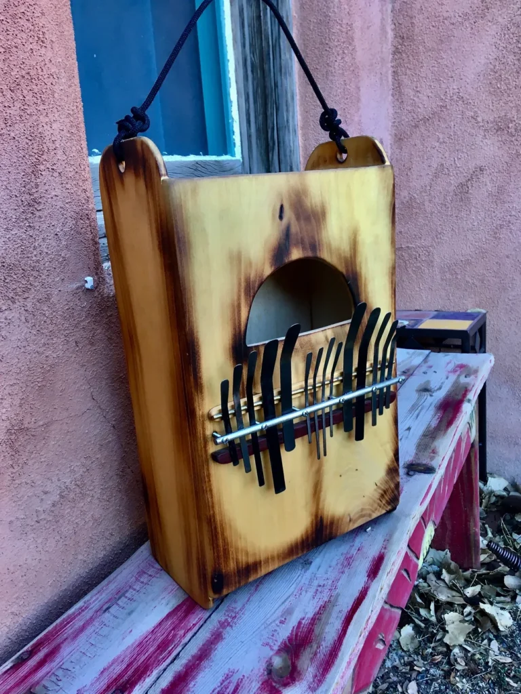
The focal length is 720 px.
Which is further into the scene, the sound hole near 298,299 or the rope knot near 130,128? Between the sound hole near 298,299 and the rope knot near 130,128, the object deeper in the scene is the sound hole.
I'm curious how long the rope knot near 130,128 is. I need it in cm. In real life, the rope knot near 130,128 is about 4.6 cm long.
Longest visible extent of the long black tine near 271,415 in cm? Based on the photo, the length of the long black tine near 271,415 is estimated at 13.6 cm.
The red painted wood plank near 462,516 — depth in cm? Measured from the camera, the red painted wood plank near 462,516 is 130.1 cm away.
